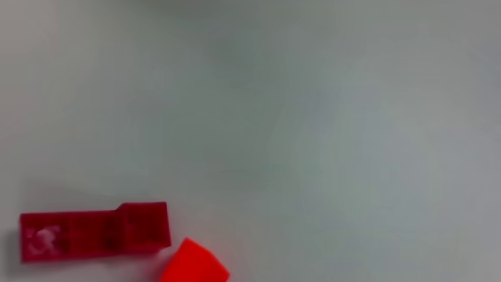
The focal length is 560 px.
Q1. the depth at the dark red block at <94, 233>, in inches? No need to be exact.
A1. 7 in.

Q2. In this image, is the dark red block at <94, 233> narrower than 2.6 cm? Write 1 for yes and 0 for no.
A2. 1

